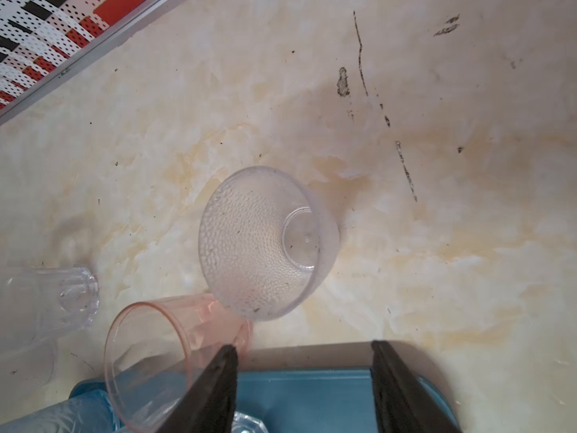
Prompt: Tell me how far into the scene the surface at (372, 32) sits, measured from the camera. Measure in inches. Answer in JSON.
Response: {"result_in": 7.9}

Prompt: Quick one: how much further out is the surface at (139, 48) than the surface at (301, 260)? Measure in inches. Answer in JSON.
Response: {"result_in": 4.0}

Prompt: Checking: how far is the surface at (480, 8) from my camera right now? Measure in inches. Answer in JSON.
Response: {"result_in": 6.8}

Prompt: What's the distance from my viewpoint to the surface at (453, 311)? Measure in inches. Answer in JSON.
Response: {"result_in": 6.6}

